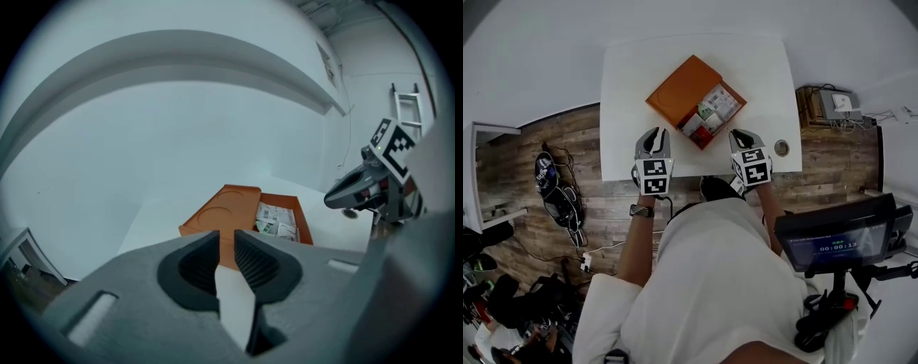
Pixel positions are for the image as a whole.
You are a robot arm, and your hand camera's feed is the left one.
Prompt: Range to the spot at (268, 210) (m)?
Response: I'd say 0.327m.

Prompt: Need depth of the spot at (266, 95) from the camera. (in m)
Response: It's roughly 0.529m from the lens.

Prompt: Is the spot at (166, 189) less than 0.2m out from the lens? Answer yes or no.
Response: No.

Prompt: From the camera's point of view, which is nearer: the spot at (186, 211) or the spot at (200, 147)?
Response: It looks like the spot at (186, 211) is nearer.

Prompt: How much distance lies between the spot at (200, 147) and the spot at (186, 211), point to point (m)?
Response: About 0.300m apart.

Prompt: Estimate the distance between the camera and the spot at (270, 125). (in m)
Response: That's 0.599m.

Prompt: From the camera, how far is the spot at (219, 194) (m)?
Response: 0.347m.

